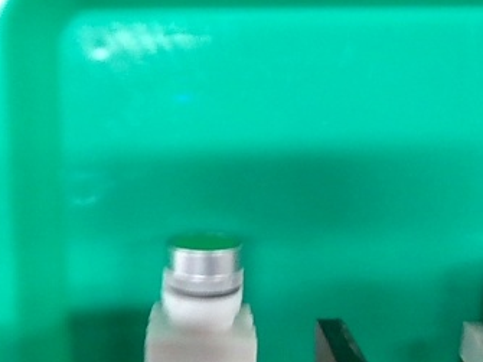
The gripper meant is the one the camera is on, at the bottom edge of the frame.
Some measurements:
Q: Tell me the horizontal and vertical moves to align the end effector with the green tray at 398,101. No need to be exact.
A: 84 millimetres to the right and 75 millimetres up in the gripper's frame.
